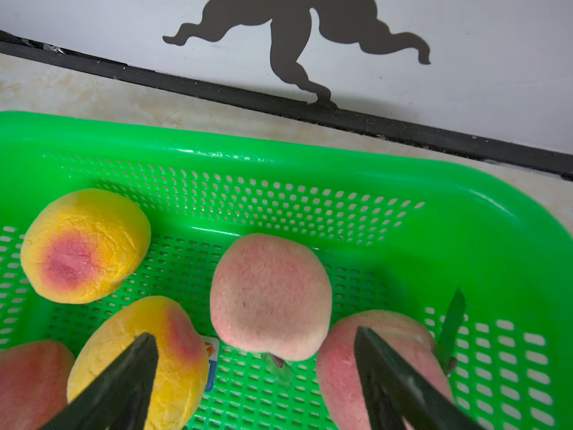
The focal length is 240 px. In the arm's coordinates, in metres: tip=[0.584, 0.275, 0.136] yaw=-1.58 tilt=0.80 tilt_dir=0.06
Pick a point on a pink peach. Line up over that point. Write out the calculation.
Pink peach: at (270, 297)
Spot straight below the gripper: (262, 332)
Gap right in the image ≈ 0.005 m
Gap up in the image ≈ 0.017 m
Image right, in the arm's axes = (cos(yaw), sin(yaw)) = (cos(-1.58), sin(-1.58)) = (-0.009, -1.000)
Image up, in the arm's axes = (-sin(yaw), cos(yaw)) = (1.000, -0.009)
Move = gap right × image right + gap up × image up = 0.005 × (-0.009, -1.000) + 0.017 × (1.000, -0.009) = (0.017, -0.005) m
Goal = tip + move = (0.584, 0.275) + (0.017, -0.005) = (0.601, 0.270) m
Distance to move = √(0.017² + (-0.005)²) = 0.018 m
Already lined up (within 0.02 m)? 0.018 < 0.02, so yes
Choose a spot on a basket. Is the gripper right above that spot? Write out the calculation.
Basket: at (217, 149)
Spot straight below the gripper: (262, 332)
Gap right in the image ≈ -0.023 m
Gap up in the image ≈ 0.089 m
Image right, in the arm's axes = (cos(yaw), sin(yaw)) = (cos(-1.58), sin(-1.58)) = (-0.009, -1.000)
Image up, in the arm's axes = (-sin(yaw), cos(yaw)) = (1.000, -0.009)
Move = gap right × image right + gap up × image up = -0.023 × (-0.009, -1.000) + 0.089 × (1.000, -0.009) = (0.089, 0.022) m
Goal = tip + move = (0.584, 0.275) + (0.089, 0.022) = (0.673, 0.297) m
Distance to move = √(0.089² + 0.022²) = 0.092 m
Lined up (within 0.02 m)? 0.092 ≥ 0.02, so no
